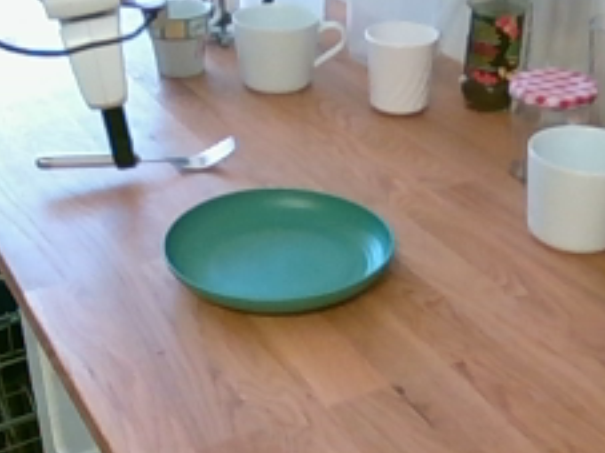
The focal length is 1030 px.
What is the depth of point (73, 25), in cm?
85.8
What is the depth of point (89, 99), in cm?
87.8
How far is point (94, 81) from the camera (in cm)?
87.1
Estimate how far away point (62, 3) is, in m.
0.845
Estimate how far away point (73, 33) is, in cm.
85.6
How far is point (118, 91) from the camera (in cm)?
87.9
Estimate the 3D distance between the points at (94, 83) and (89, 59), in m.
0.021
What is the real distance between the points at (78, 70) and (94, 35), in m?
0.032
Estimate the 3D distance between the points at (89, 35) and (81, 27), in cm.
0.9
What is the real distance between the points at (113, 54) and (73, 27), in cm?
3.9
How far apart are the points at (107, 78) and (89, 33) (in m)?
0.040
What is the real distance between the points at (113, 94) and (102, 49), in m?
0.039
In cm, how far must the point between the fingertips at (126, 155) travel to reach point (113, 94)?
14.6
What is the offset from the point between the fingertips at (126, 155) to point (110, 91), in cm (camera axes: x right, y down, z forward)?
1.1, -3.4, -14.4
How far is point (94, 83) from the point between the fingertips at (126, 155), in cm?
15.4
